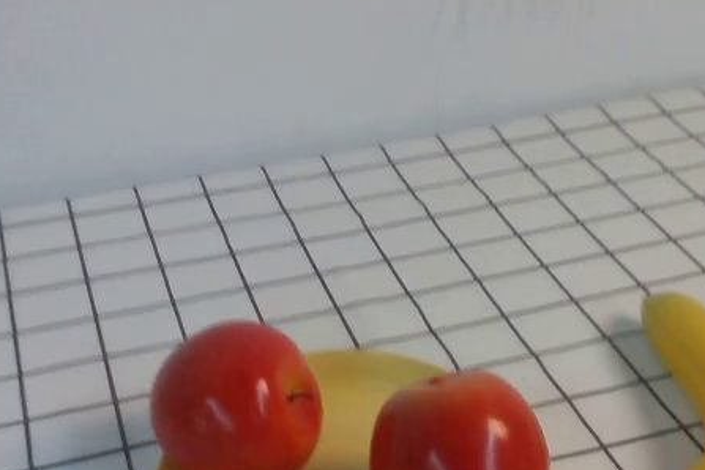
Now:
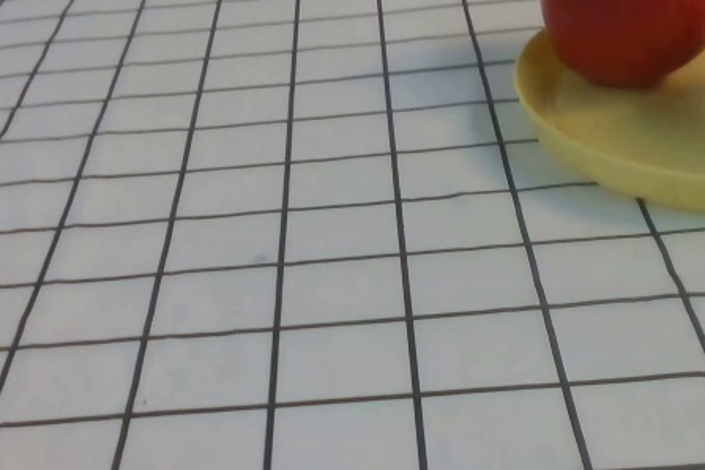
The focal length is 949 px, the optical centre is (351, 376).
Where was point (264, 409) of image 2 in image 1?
out of view
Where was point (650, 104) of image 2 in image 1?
out of view
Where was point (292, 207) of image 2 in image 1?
out of view
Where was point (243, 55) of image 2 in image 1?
out of view
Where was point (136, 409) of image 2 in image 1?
out of view
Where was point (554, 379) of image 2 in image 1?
out of view
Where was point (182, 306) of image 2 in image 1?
out of view
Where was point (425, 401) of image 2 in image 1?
out of view
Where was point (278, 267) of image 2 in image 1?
out of view
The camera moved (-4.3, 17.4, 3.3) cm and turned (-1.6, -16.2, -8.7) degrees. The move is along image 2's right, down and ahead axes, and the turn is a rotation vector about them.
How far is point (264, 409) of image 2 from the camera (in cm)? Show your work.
Same point in image 1: out of view, so can't triangulate
Depth by eye: about 31.6 cm
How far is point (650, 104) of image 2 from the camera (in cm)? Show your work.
Same point in image 1: out of view, so can't triangulate
Depth by eye: about 43.0 cm
